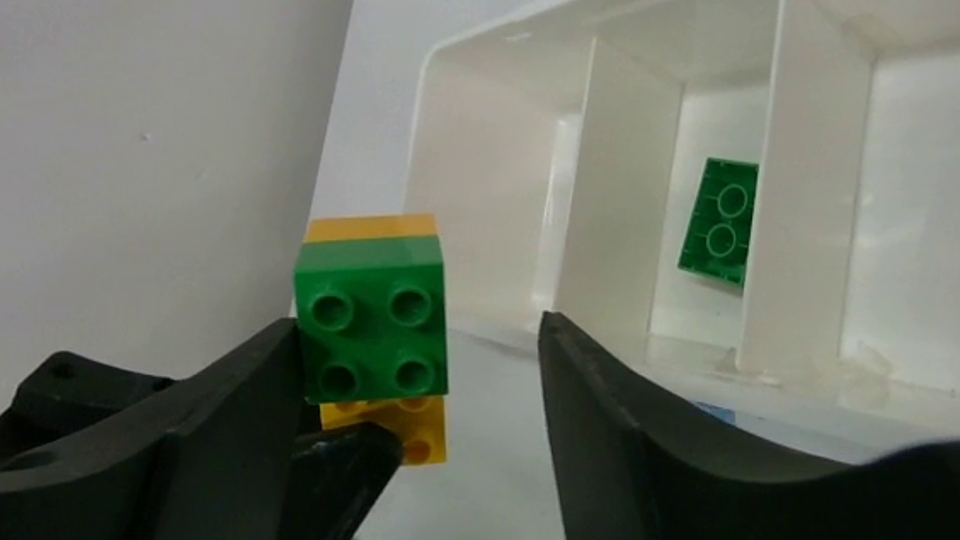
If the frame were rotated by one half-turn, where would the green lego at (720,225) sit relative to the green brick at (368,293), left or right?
Left.
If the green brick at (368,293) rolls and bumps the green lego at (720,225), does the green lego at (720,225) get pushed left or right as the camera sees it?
Right.
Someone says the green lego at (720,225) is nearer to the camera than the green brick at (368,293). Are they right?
No.
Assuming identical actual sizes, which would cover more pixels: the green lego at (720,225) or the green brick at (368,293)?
The green brick.
